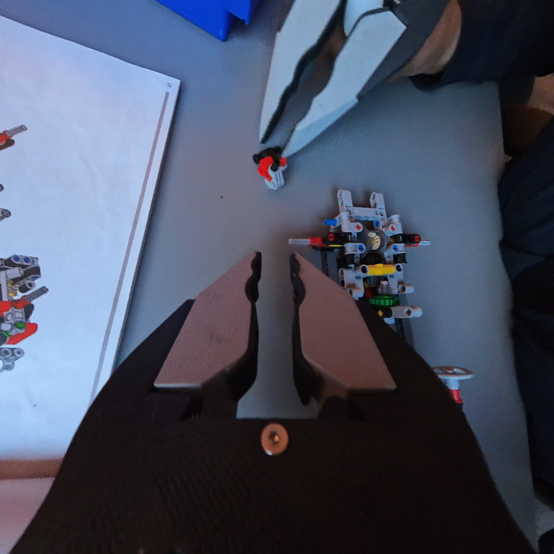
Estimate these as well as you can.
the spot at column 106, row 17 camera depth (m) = 0.17
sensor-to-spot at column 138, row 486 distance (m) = 0.04
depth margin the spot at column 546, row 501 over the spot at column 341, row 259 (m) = 0.06
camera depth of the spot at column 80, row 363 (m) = 0.13
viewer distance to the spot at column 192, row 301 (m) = 0.09
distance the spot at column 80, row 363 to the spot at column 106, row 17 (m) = 0.24
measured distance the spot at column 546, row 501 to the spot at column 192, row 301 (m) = 0.40
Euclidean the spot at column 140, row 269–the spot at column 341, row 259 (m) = 0.14
